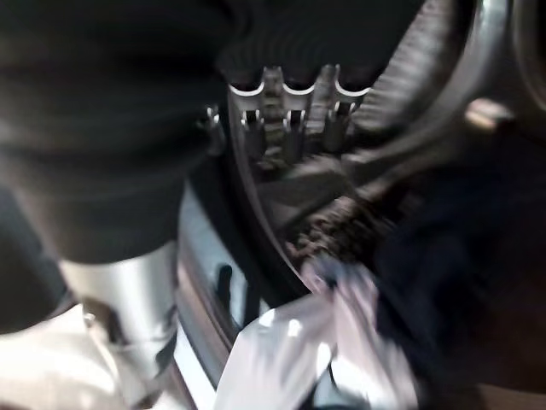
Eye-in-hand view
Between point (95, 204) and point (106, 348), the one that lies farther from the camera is point (106, 348).
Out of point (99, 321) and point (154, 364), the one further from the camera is point (154, 364).
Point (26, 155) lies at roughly 2 inches from the camera.
